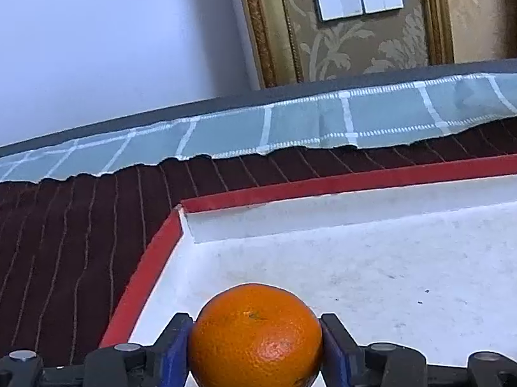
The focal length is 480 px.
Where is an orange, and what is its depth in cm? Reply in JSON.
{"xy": [257, 347], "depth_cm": 12.6}
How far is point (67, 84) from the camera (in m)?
0.87
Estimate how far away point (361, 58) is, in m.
0.87
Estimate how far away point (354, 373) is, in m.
0.10
